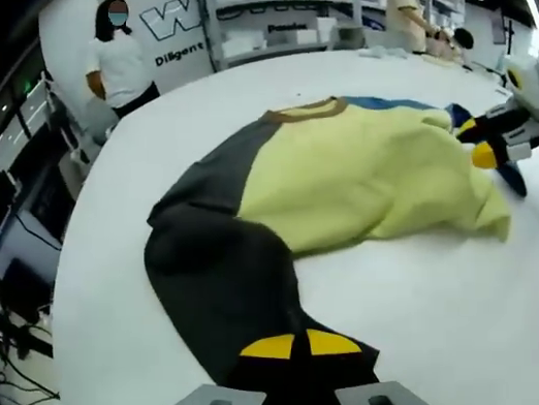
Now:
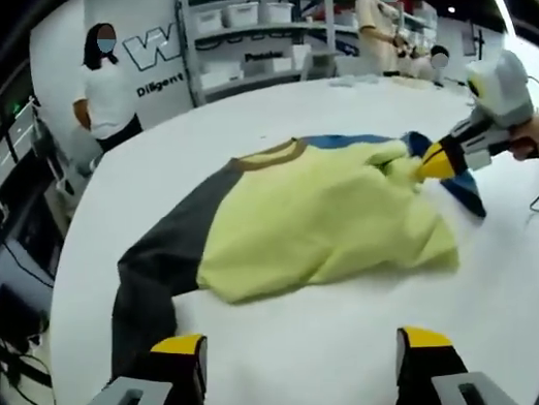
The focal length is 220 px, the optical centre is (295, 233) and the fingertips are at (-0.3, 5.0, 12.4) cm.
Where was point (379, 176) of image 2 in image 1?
[443, 132]
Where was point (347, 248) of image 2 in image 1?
[408, 203]
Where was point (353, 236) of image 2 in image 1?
[415, 191]
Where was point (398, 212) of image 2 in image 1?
[462, 170]
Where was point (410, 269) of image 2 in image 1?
[468, 231]
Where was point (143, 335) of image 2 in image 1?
[181, 284]
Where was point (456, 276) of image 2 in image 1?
[506, 247]
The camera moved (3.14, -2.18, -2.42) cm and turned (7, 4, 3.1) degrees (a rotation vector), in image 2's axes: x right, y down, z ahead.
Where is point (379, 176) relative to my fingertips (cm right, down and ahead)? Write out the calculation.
Same point in image 1: (443, 132)
Lens distortion: too large to triangulate
Depth by eye ≈ 17.9 cm
Right of the camera ≈ 7.4 cm
Down from the camera ≈ -5.0 cm
Offset = (right, down, depth) − fingertips = (7.4, -5.0, 17.9) − (-0.3, 5.0, 12.4) = (7.7, -10.0, 5.5) cm
Between the fingers? no
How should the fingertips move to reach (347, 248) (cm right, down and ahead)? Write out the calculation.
Same point in image 1: (408, 203)
Lens distortion: too large to triangulate
Depth by eye ≈ 17.4 cm
Right of the camera = (x − centre x) × depth / focal length = (347 − 295) × 17.4 / 220 = 4.1 cm
Down from the camera = (y − centre y) × depth / focal length = (248 − 233) × 17.4 / 220 = 1.2 cm
Offset = (right, down, depth) − fingertips = (4.1, 1.2, 17.4) − (-0.3, 5.0, 12.4) = (4.4, -3.8, 5.0) cm
Between the fingers? no
